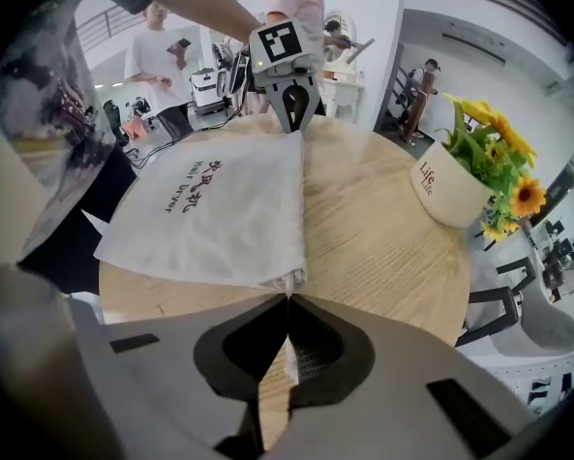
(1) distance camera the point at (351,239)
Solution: 5.5 inches
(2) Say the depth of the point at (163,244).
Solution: 5.1 inches
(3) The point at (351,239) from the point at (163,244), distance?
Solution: 7.7 inches
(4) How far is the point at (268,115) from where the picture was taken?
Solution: 13.9 inches
